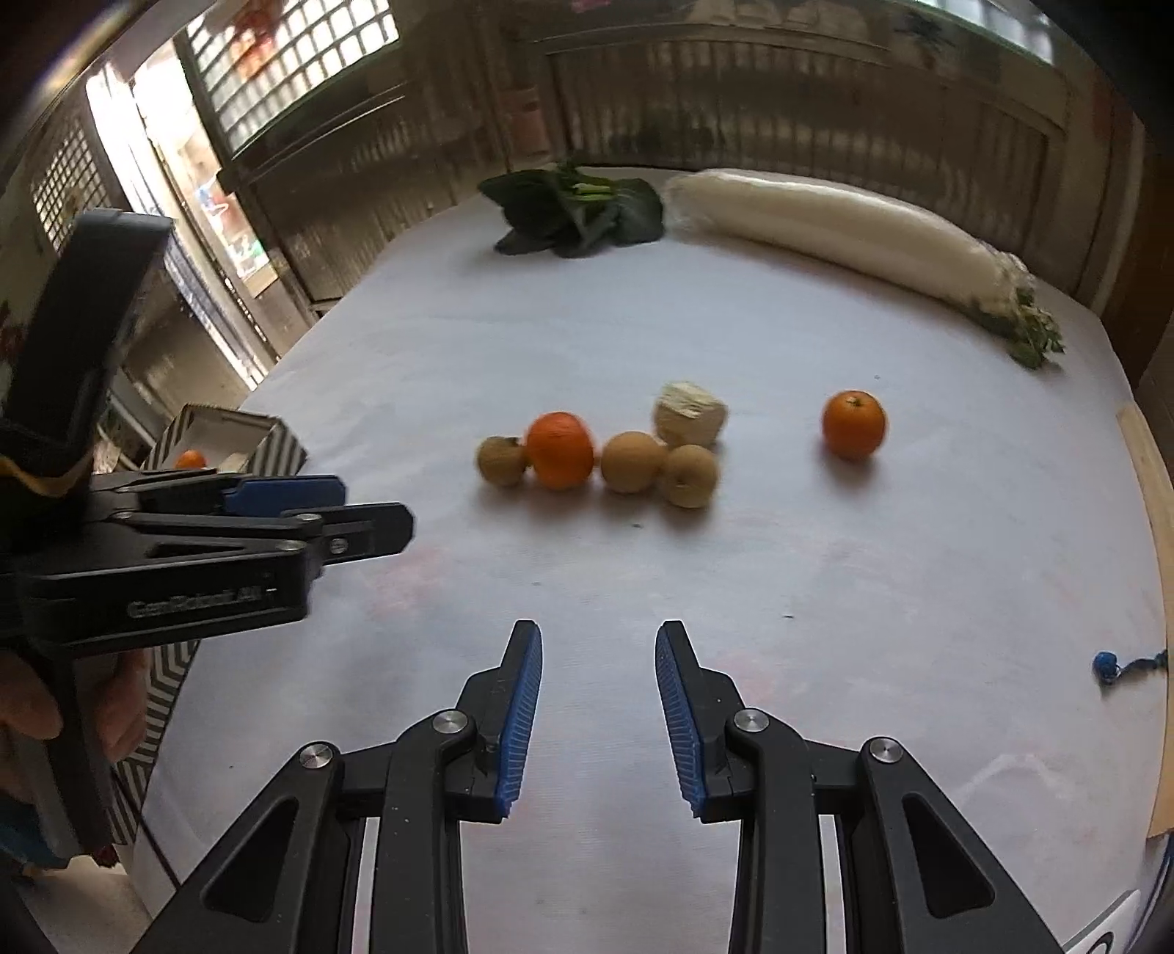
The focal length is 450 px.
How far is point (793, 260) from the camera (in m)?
0.288
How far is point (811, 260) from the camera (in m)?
0.286
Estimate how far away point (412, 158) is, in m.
0.517
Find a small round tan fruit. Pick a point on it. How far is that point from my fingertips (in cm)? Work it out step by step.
Where the fingertips would meet: pixel (593, 645), depth ~ 12.9 cm
Small round tan fruit: pixel (690, 472), depth ~ 17.7 cm
Ahead = object depth - fingertip depth = 17.7 - 12.9 = 4.8 cm
Right of the fingertips ~ 3.9 cm
Down from the fingertips ~ -5.6 cm
Distance = sqrt(ahead**2 + right**2 + down**2) = sqrt(4.8**2 + 3.9**2 + (-5.6)**2) = 8.3 cm
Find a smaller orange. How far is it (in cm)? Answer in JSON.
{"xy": [853, 419], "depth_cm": 17.1}
